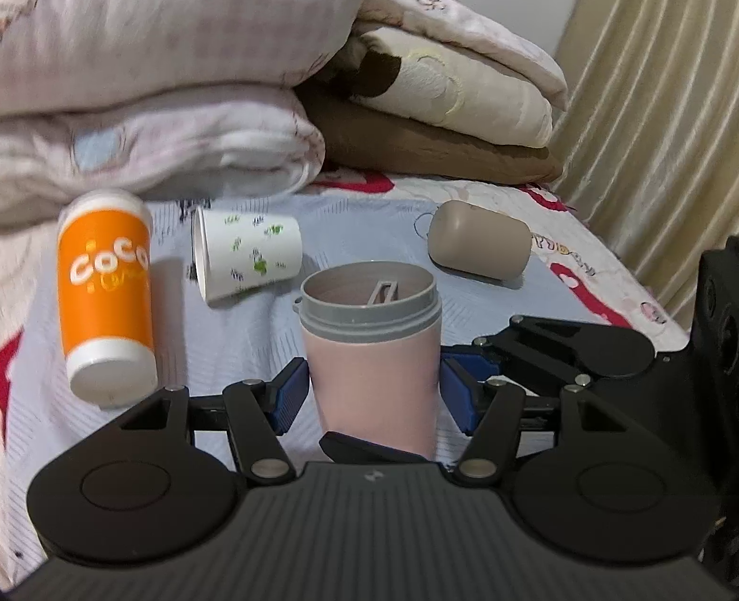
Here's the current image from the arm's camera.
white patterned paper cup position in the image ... (246, 258)
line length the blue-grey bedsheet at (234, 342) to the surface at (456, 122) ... 55.3cm
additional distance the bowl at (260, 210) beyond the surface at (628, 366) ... not found
